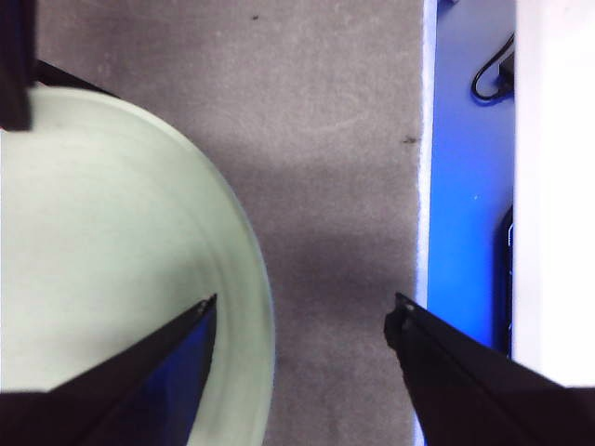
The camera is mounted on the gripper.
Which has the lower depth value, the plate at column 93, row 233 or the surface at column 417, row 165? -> plate at column 93, row 233
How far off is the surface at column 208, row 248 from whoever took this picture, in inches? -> 5.6
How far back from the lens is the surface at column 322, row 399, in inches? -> 10.9
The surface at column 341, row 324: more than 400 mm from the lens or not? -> no
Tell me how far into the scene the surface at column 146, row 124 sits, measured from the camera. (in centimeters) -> 14.0
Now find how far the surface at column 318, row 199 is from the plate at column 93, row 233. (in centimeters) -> 16.3
